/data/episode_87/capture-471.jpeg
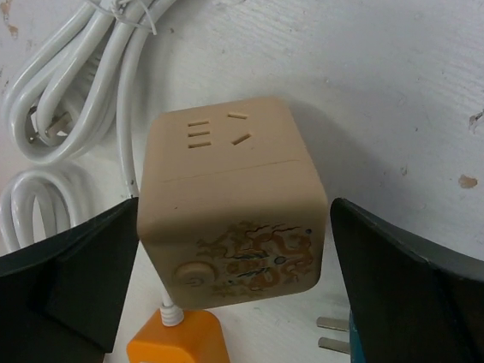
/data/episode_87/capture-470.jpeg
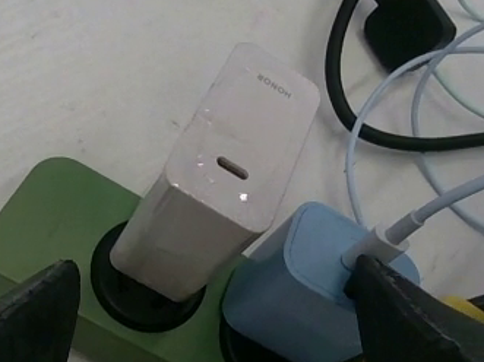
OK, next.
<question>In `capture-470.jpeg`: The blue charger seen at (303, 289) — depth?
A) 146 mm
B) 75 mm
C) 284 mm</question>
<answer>A</answer>
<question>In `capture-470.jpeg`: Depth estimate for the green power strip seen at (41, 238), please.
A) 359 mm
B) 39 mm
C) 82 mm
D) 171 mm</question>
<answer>D</answer>
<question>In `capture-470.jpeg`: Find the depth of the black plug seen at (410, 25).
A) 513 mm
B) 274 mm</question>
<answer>B</answer>
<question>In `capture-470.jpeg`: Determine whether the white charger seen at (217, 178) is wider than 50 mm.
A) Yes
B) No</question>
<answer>B</answer>
